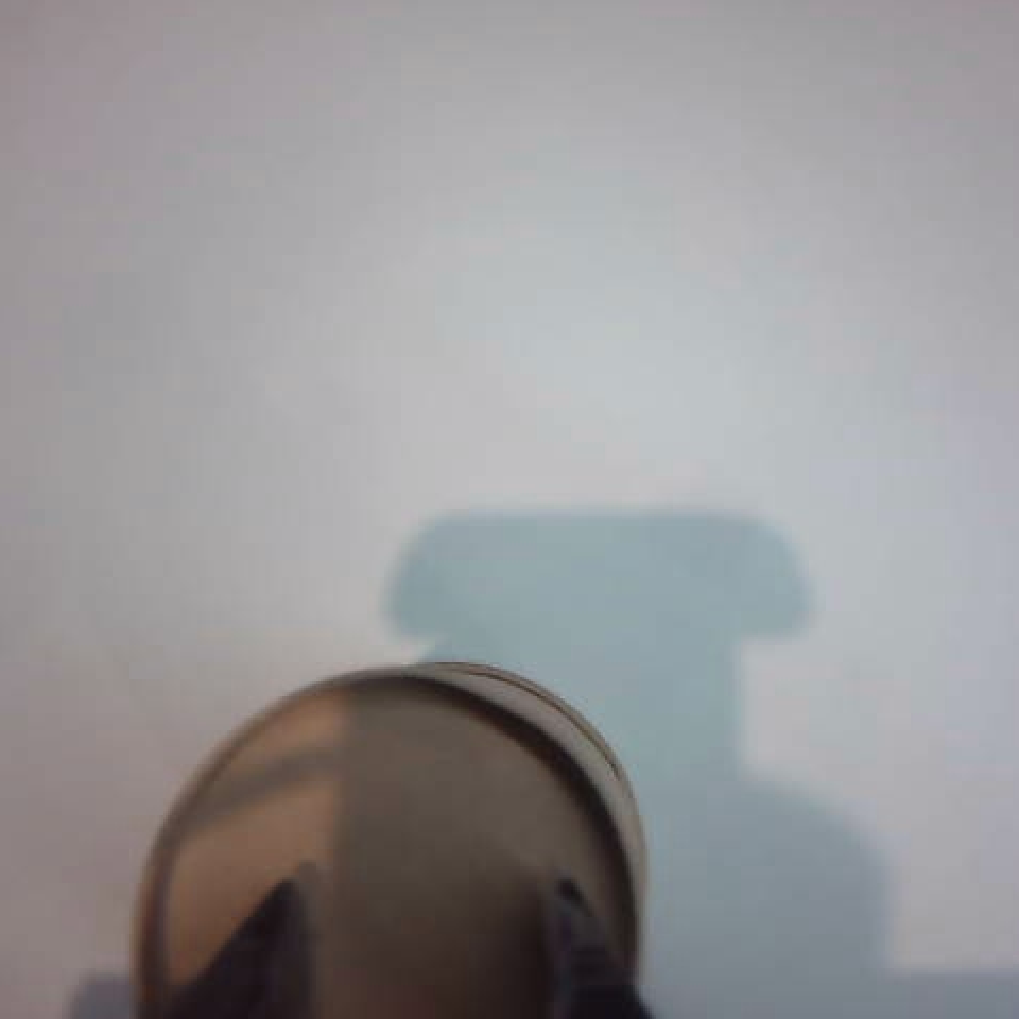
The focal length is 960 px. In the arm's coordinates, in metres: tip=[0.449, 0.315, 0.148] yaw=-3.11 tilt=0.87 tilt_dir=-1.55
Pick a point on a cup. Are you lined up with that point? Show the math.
Cup: at (440, 850)
Where the gripper would land, going straight down: (430, 878)
Offset right in the picture ≈ 0.001 m
Offset up in the picture ≈ 0.002 m
Picture right, in the arm's axes = (cos(yaw), sin(yaw)) = (cos(-3.11), sin(-3.11)) = (-1.000, -0.032)
Picture up, in the arm's axes = (-sin(yaw), cos(yaw)) = (0.032, -1.000)
Move = offset right × picture right + offset up × picture up = 0.001 × (-1.000, -0.032) + 0.002 × (0.032, -1.000) = (-0.001, -0.002) m
New position = tip + move = (0.449, 0.315) + (-0.001, -0.002) = (0.448, 0.313) m
Distance to move = √((-0.001)² + (-0.002)²) = 0.002 m
Lined up (within 0.02 m)? 0.002 < 0.02, so yes
